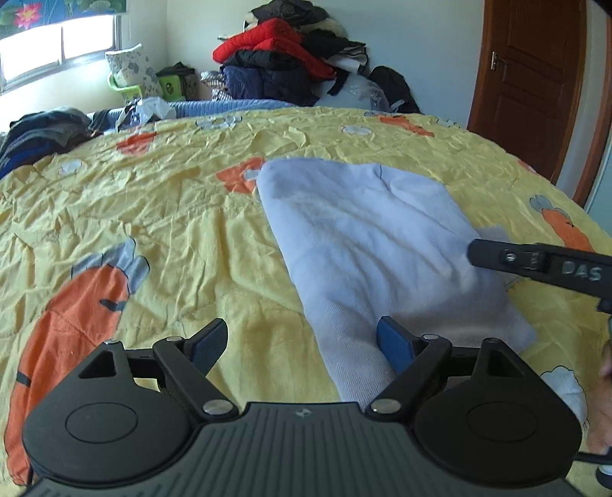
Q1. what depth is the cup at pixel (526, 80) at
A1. No cup in view, so I can't say.

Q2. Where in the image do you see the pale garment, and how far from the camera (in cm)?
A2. (367, 245), 20.6 cm

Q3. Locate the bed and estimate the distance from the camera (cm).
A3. (153, 229), 25.0 cm

